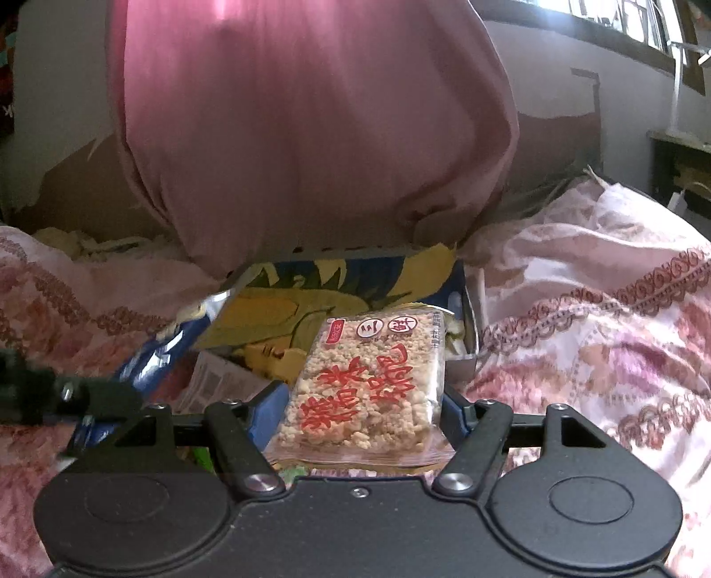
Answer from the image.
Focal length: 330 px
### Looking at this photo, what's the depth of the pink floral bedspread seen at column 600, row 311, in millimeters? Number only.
331

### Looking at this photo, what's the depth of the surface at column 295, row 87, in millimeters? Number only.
543

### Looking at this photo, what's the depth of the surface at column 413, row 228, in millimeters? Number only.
713

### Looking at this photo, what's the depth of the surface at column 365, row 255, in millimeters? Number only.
560

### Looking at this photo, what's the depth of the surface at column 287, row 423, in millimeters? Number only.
118

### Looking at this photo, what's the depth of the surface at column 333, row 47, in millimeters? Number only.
475

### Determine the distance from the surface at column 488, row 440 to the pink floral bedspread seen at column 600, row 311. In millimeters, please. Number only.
371

